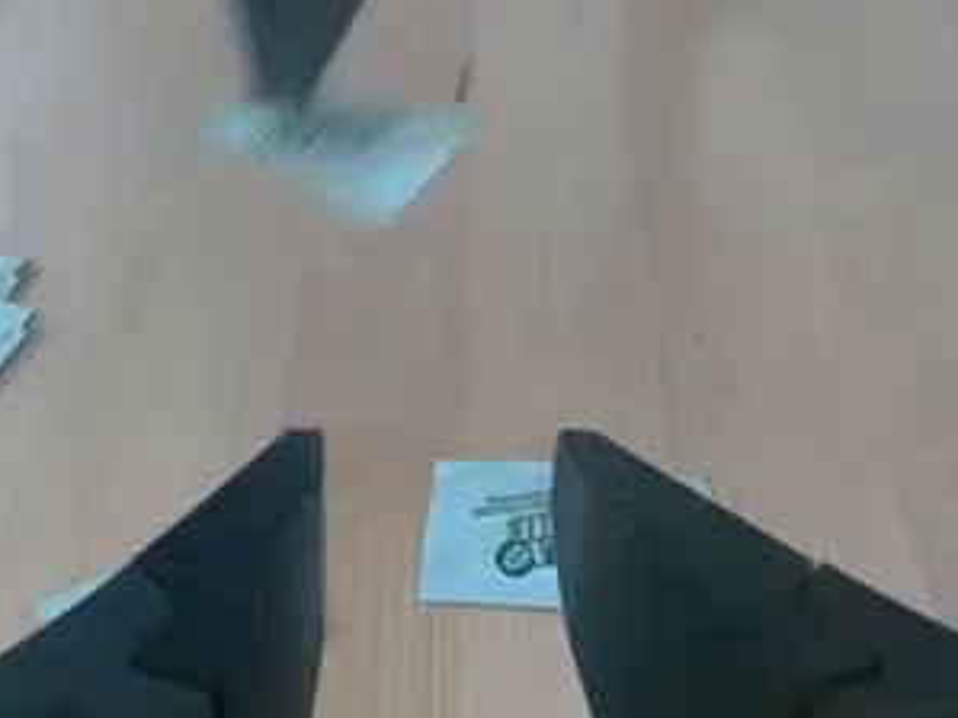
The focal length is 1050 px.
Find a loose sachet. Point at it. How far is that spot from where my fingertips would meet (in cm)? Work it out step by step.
Where the fingertips would meet: pixel (443, 494), depth ≈ 10.9 cm
Loose sachet: pixel (488, 533), depth ≈ 23.6 cm
Ahead = object depth - fingertip depth = 23.6 - 10.9 = 12.7 cm
Right of the fingertips ≈ 2.3 cm
Down from the fingertips ≈ 3.1 cm
Straight-line distance = √(ahead² + right² + down²) = √(12.7² + 2.3² + 3.1²) = 13.3 cm
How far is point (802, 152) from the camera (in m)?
0.288
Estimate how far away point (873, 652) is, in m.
0.062
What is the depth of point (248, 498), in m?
0.088
